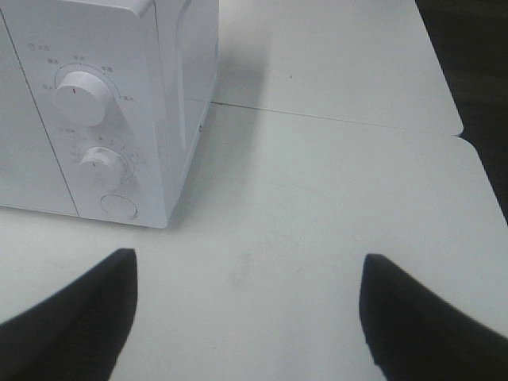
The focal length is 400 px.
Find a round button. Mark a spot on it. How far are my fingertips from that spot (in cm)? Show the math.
Where the fingertips would meet: pixel (254, 278), depth ≈ 12.0 cm
Round button: pixel (83, 99), depth ≈ 28.2 cm
Ahead = object depth − fingertip depth = 28.2 − 12.0 = 16.2 cm
Right of the fingertips ≈ -12.1 cm
Down from the fingertips ≈ -8.5 cm
Total distance = √(ahead² + right² + down²) = √(16.2² + (-12.1)² + (-8.5)²) = 21.9 cm
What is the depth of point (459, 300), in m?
0.405
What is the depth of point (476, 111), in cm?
178.2
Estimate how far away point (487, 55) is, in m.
2.133
